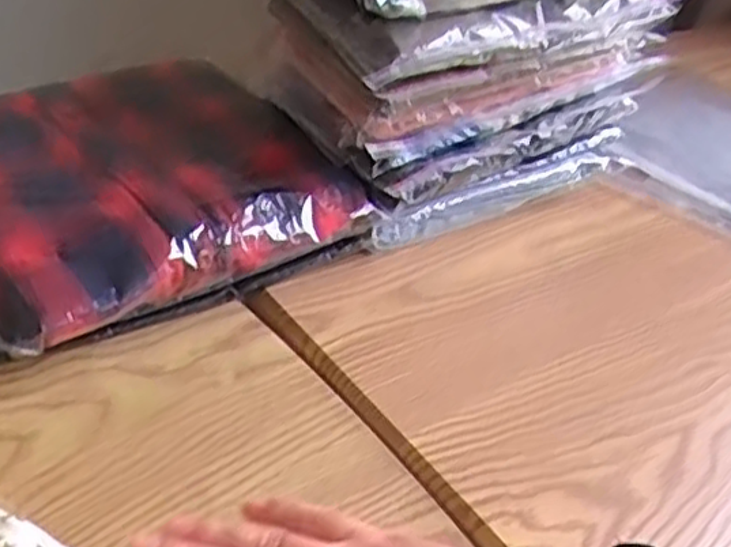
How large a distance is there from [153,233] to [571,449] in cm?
28.4

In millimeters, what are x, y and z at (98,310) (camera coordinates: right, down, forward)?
(-152, 21, 485)

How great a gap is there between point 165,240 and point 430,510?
0.22 m

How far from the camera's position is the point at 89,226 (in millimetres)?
519

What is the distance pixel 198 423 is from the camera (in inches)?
19.56

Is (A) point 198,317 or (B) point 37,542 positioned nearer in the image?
(B) point 37,542

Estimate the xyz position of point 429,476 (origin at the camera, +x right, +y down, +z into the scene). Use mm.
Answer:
(36, 114, 488)

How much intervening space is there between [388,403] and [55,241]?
0.733 feet

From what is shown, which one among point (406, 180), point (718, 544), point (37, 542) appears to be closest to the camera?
point (37, 542)

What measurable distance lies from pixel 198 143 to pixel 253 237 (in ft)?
0.33

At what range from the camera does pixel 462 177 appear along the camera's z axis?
65.2 centimetres

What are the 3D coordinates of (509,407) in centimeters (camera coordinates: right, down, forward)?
(9.0, 8.3, 54.0)

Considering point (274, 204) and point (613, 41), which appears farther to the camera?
point (613, 41)

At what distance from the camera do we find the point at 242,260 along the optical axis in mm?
546

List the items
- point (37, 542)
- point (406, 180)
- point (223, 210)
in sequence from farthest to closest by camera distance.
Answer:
point (406, 180)
point (223, 210)
point (37, 542)

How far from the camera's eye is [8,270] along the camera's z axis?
49.0 centimetres

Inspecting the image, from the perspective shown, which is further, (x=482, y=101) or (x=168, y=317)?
(x=482, y=101)

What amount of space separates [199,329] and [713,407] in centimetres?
33.9

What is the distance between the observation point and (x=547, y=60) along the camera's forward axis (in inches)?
25.11

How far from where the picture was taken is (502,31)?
22.95 inches

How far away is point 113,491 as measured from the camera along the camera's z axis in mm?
450

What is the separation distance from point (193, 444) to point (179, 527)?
0.411ft

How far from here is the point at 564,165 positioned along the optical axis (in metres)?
0.74
